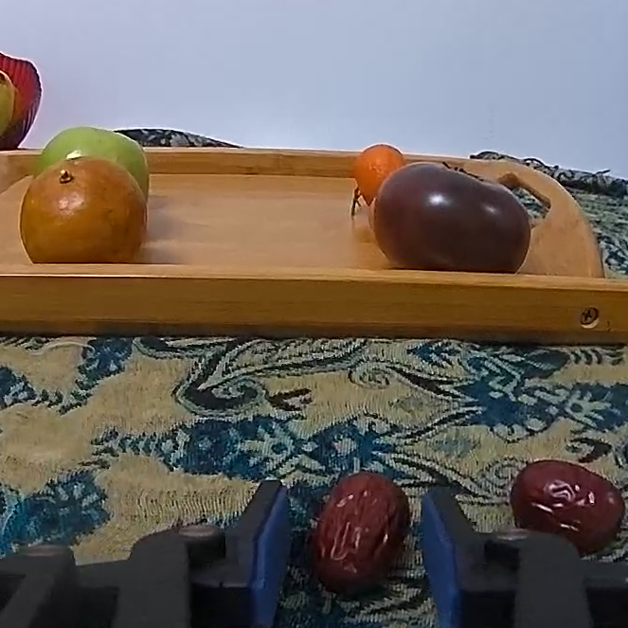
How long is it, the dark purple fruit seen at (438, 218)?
Roughly 6.4 cm.
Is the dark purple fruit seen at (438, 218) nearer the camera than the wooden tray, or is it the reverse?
The dark purple fruit.
